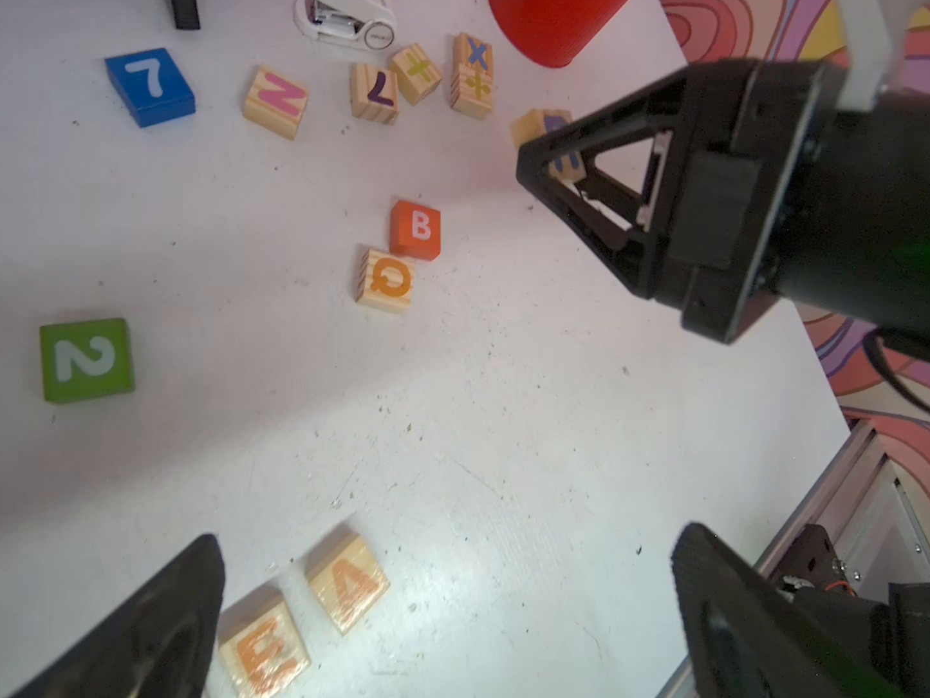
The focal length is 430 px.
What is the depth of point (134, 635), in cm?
6.8
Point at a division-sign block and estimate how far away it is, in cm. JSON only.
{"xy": [277, 98], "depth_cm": 25.3}
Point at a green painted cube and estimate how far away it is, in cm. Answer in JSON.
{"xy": [84, 349], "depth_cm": 18.2}
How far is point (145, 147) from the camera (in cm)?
22.6
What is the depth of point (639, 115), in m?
0.143
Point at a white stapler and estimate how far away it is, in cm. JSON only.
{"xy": [342, 14], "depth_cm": 28.6}
